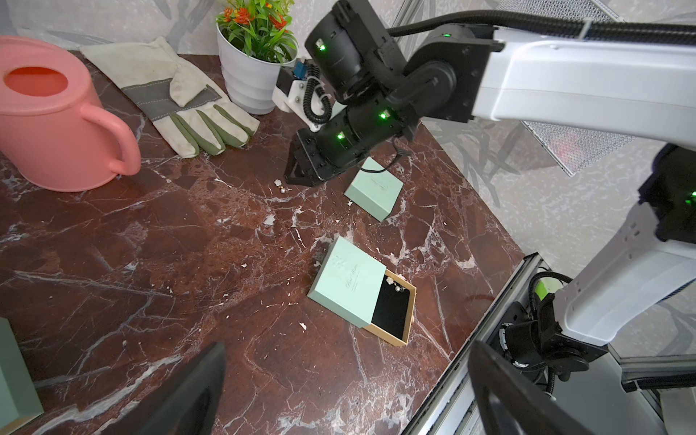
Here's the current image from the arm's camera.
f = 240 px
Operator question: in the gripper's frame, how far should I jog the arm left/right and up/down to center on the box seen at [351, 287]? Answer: 0.8 centimeters right, then 15.8 centimeters down
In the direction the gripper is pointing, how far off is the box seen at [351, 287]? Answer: Roughly 21.0 centimeters
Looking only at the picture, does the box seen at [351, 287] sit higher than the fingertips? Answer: Yes
